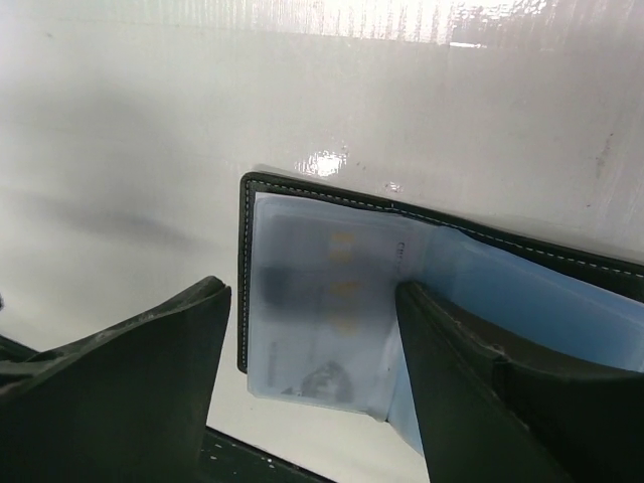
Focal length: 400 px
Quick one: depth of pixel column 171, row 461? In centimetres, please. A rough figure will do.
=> Its depth is about 10 cm.
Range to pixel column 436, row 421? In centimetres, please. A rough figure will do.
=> I'd estimate 11 cm.
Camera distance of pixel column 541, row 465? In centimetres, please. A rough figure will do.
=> Around 6 cm.
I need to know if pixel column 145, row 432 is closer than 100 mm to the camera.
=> Yes.
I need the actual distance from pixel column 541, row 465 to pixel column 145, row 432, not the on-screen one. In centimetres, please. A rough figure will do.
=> I'd say 7 cm.
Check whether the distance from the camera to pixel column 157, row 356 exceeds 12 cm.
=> No.
